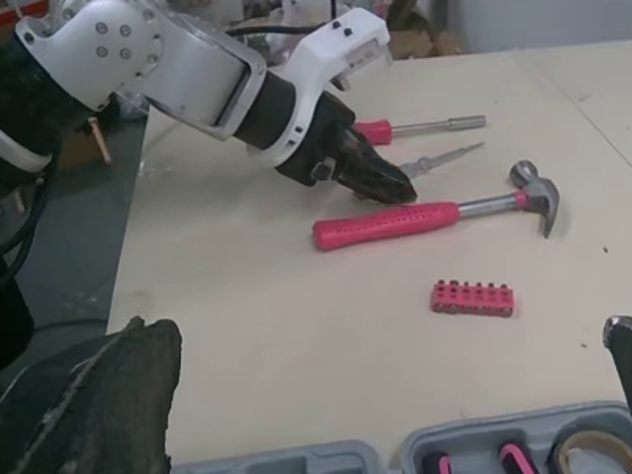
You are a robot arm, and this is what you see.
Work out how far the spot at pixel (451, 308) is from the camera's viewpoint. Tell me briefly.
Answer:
The spot at pixel (451, 308) sits 37.3 centimetres from the camera.
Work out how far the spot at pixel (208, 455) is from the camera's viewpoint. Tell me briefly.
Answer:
The spot at pixel (208, 455) sits 29.9 centimetres from the camera.
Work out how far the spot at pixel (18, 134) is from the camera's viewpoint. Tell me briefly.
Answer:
The spot at pixel (18, 134) sits 36.6 centimetres from the camera.
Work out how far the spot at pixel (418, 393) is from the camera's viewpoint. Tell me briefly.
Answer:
The spot at pixel (418, 393) sits 32.1 centimetres from the camera.
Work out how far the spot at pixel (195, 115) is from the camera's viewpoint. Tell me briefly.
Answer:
The spot at pixel (195, 115) sits 40.0 centimetres from the camera.
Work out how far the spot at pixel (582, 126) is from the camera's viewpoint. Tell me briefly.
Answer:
The spot at pixel (582, 126) sits 54.6 centimetres from the camera.
